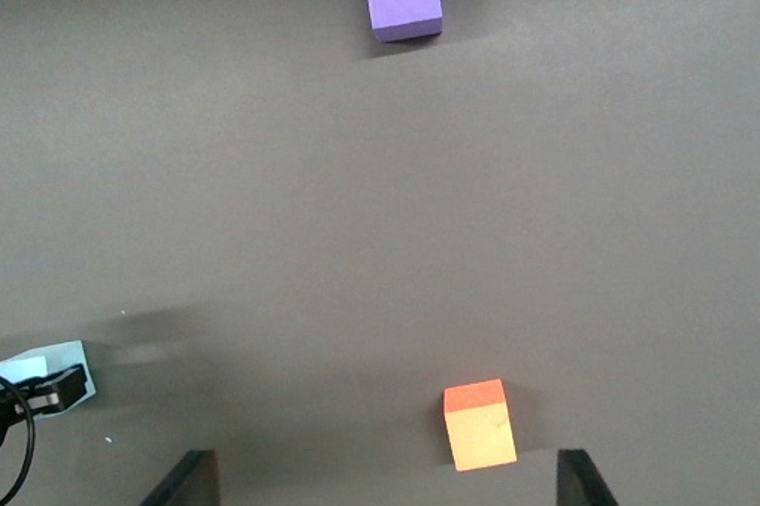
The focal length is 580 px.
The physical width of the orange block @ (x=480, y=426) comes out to 6.3 cm.
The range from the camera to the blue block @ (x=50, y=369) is 59.1 cm.
